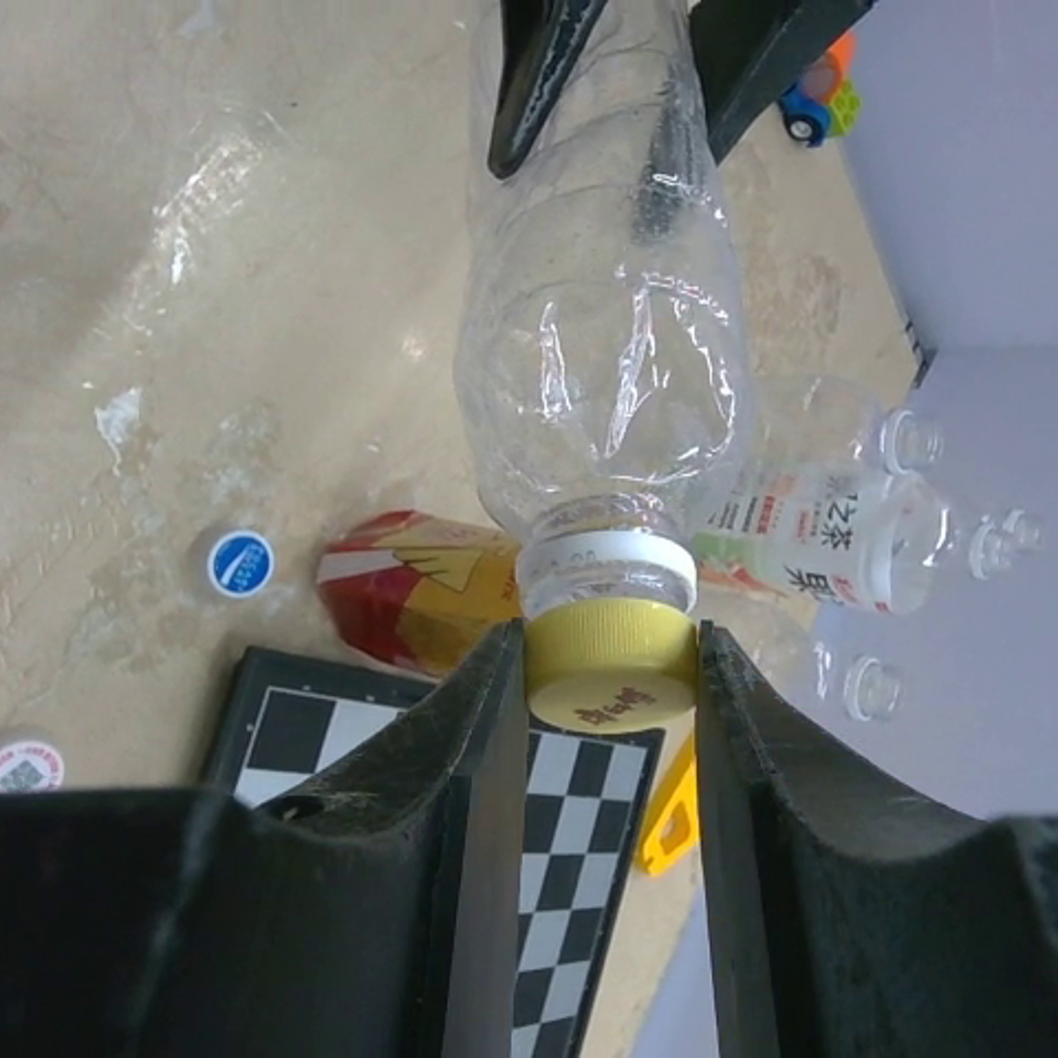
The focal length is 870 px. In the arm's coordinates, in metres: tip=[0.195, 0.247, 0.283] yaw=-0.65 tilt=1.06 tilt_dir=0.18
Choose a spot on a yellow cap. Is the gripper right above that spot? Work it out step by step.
Yellow cap: at (611, 662)
Spot straight below the gripper: (60, 505)
Offset right in the picture ≈ -0.013 m, ignoring height (the point only appears right of the landing spot because of the viewpoint)
Offset up in the picture ≈ 0.003 m
Picture right, in the arm's axes = (cos(yaw), sin(yaw)) = (cos(-0.65), sin(-0.65)) = (0.796, -0.605)
Picture up, in the arm's axes = (-sin(yaw), cos(yaw)) = (0.605, 0.796)
Move = offset right * picture right + offset up * picture up = -0.013 * (0.796, -0.605) + 0.003 * (0.605, 0.796) = (-0.009, 0.010) m
Target = tip + move = (0.195, 0.247) + (-0.009, 0.010) = (0.186, 0.257) m
Length of the move = sqrt((-0.009)^2 + 0.010^2) = 0.013 m
Lined up (within 0.02 m)? 0.013 < 0.02, so yes
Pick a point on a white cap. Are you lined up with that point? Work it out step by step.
White cap: at (14, 761)
Spot straight below the gripper: (60, 505)
Offset right in the picture ≈ -0.029 m
Offset up in the picture ≈ -0.090 m
Picture right, in the arm's axes = (cos(yaw), sin(yaw)) = (cos(-0.65), sin(-0.65)) = (0.796, -0.605)
Picture up, in the arm's axes = (-sin(yaw), cos(yaw)) = (0.605, 0.796)
Move = offset right * picture right + offset up * picture up = -0.029 * (0.796, -0.605) + (-0.090) * (0.605, 0.796) = (-0.078, -0.054) m
Target = tip + move = (0.195, 0.247) + (-0.078, -0.054) = (0.117, 0.193) m
Length of the move = sqrt((-0.078)^2 + (-0.054)^2) = 0.095 m
Lined up (within 0.02 m)? 0.095 >= 0.02, so no
